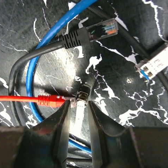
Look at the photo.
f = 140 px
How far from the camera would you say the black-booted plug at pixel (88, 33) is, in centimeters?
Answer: approx. 10.5 centimeters
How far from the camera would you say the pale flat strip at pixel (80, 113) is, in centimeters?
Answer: approx. 16.9 centimeters
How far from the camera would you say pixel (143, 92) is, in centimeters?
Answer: approx. 14.2 centimeters
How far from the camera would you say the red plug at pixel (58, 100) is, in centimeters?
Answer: approx. 15.2 centimeters
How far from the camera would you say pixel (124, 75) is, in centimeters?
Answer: approx. 13.5 centimeters
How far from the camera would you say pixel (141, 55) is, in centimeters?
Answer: approx. 11.7 centimeters
